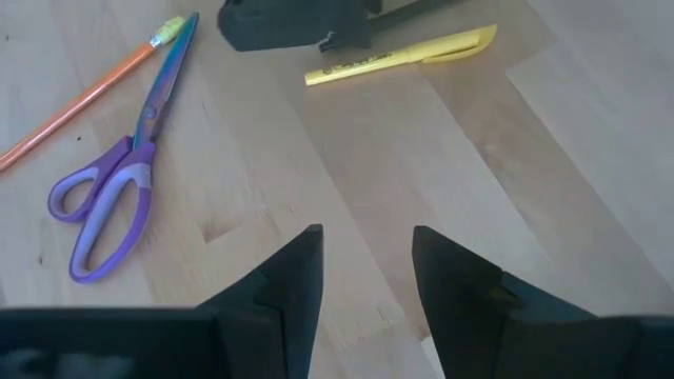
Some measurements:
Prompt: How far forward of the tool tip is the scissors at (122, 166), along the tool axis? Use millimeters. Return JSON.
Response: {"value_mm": 129}

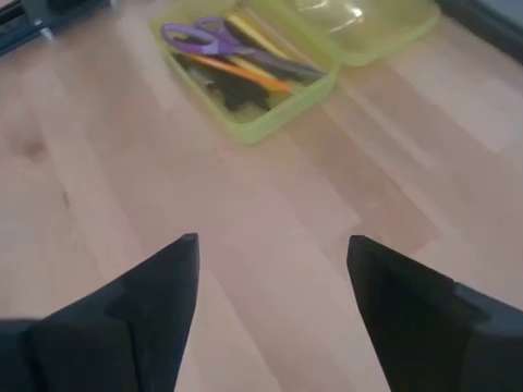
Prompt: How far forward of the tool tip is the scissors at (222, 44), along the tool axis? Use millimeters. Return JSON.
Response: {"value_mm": 375}

